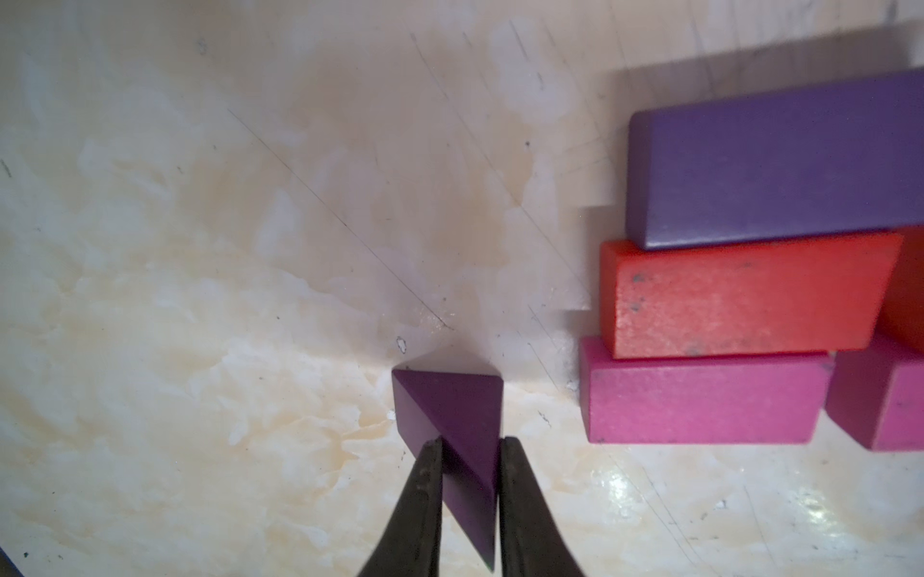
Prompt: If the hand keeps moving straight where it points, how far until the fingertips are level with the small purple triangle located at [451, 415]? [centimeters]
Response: 0.9 cm

